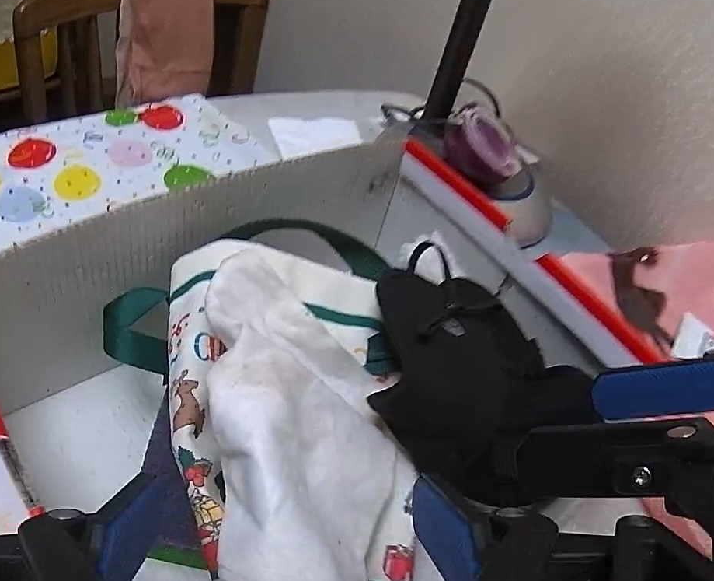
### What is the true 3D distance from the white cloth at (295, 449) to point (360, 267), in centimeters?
13.6

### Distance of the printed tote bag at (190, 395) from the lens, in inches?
8.0

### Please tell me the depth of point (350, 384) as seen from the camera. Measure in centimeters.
23.3

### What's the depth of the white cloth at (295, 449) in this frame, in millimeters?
192

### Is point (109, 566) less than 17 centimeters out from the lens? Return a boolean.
True

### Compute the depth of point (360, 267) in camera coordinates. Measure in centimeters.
30.8

